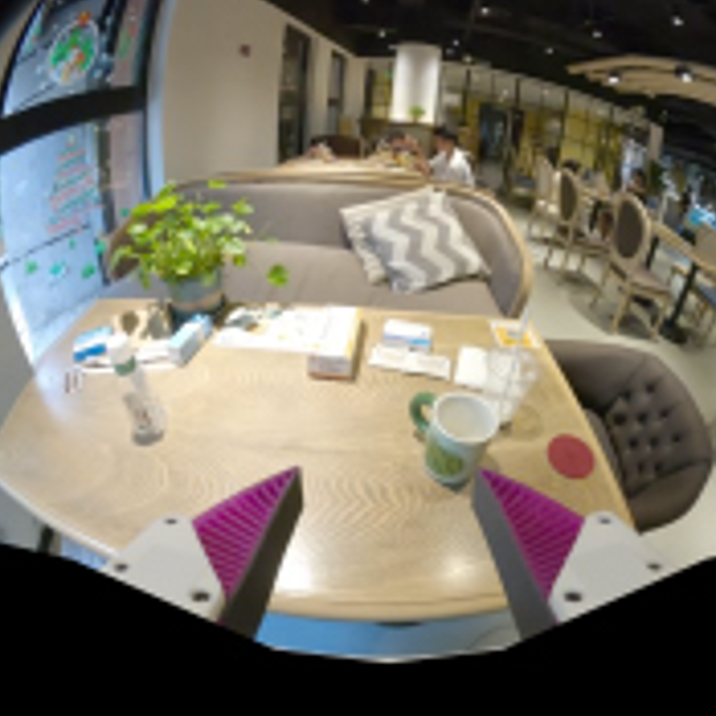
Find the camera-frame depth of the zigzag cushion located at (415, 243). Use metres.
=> 1.32
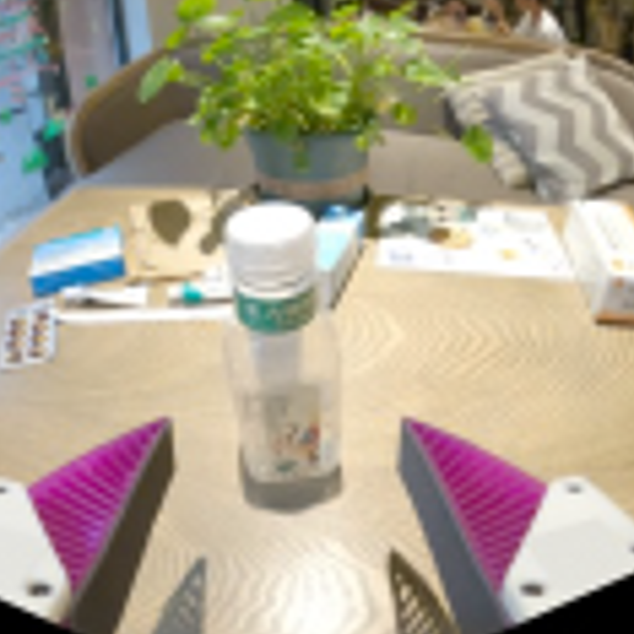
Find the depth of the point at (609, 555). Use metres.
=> 0.07
